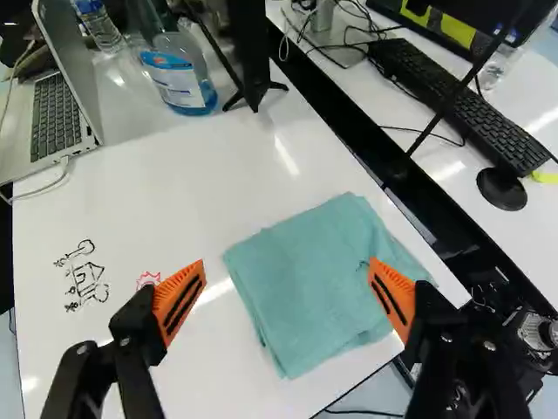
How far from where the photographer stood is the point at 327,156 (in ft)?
1.32

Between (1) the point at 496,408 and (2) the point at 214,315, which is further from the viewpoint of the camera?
(2) the point at 214,315

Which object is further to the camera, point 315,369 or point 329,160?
point 329,160

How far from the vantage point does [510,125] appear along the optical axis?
408mm

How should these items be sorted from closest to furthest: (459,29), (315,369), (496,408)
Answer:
(496,408), (315,369), (459,29)

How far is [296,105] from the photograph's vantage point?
458mm

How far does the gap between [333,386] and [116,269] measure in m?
0.35

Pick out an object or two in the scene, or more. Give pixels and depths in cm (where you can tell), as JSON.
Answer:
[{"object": "blue-labelled bottle", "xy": [179, 74], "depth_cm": 36.3}, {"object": "small red drawing", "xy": [148, 281]}, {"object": "white table", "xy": [183, 205], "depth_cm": 35.7}, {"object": "laptop", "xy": [63, 109], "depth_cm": 43.2}, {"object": "folded green towel", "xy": [319, 276], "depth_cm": 28.9}, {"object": "keyboard", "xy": [463, 104], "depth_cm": 41.9}]

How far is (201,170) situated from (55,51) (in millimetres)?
242

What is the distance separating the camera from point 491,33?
1.053ft

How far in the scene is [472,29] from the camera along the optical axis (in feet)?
1.20

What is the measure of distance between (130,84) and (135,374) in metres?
0.63

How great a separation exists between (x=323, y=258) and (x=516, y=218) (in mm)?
348

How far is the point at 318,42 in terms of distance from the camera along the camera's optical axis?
20.85 inches

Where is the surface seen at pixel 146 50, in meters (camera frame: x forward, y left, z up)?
(0.338, 0.232, 0.277)

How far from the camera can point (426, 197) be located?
1.281 feet

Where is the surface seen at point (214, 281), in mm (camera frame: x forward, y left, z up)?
(306, 108, -95)

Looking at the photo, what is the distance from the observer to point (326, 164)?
394mm
